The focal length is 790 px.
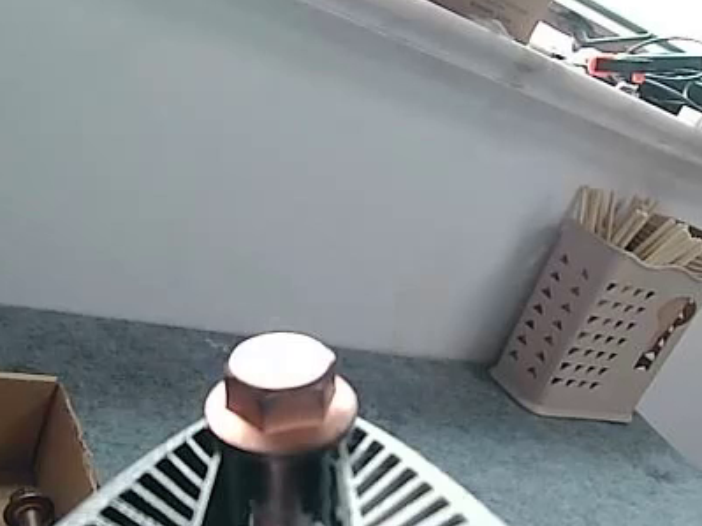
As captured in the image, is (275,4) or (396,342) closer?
(275,4)

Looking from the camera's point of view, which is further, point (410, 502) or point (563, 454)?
point (563, 454)

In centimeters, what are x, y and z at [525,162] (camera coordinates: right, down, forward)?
(13.6, -7.8, 63.9)

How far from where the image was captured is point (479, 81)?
580 mm

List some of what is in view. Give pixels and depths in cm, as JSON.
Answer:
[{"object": "copper bolt", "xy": [282, 394], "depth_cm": 11.4}]

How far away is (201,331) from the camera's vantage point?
568 millimetres

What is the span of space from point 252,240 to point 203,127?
0.092m

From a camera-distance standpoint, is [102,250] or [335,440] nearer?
[335,440]

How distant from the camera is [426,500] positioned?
10.2 cm

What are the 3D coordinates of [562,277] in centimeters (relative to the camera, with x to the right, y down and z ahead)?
(17.6, 1.2, 67.6)

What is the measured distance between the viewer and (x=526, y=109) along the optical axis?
614mm

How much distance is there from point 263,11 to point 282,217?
14.1 centimetres

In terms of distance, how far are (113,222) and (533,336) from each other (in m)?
0.375

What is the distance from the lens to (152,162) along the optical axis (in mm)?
493

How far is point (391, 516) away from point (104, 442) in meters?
0.342

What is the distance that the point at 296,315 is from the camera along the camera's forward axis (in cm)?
60.5

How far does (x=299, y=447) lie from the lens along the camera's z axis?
115 mm

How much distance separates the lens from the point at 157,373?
1.610 ft
